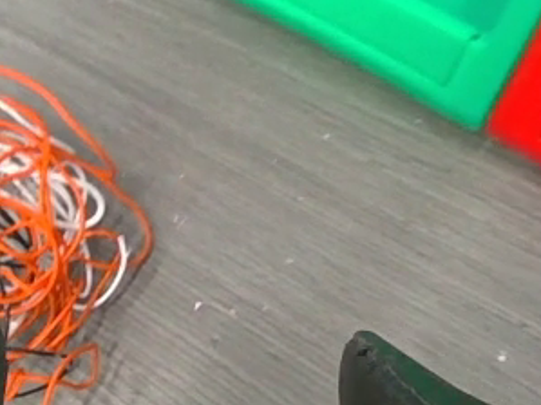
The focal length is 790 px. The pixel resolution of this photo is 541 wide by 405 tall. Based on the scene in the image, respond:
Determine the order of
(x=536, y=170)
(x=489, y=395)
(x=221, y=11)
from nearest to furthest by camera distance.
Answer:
1. (x=489, y=395)
2. (x=536, y=170)
3. (x=221, y=11)

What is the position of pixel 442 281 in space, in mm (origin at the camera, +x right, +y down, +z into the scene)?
(57, 27, 273)

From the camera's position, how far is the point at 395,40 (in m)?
0.263

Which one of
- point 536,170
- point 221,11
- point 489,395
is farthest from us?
point 221,11

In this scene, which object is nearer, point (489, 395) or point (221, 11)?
point (489, 395)

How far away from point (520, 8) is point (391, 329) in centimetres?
10.9

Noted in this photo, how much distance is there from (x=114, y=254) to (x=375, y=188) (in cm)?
10.0

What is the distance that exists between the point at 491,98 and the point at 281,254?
0.288 feet

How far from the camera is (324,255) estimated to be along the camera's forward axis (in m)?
0.282

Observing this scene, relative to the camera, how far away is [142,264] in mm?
292

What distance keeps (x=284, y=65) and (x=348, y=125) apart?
0.117 feet

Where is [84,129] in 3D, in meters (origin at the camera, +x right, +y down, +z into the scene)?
(-0.076, -0.030, 0.314)

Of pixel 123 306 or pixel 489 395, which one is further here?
pixel 123 306

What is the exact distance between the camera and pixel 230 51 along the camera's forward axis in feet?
1.033

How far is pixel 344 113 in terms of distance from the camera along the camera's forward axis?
299 mm

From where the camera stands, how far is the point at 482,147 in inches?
11.29

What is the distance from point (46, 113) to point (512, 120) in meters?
0.181

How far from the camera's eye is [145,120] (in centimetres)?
31.1

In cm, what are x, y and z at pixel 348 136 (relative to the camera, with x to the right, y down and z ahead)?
(2.8, -2.4, 29.6)

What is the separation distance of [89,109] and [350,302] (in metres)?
0.132

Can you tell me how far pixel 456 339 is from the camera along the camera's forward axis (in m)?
0.266

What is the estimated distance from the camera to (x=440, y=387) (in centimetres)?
11.3

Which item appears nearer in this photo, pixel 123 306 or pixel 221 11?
pixel 123 306
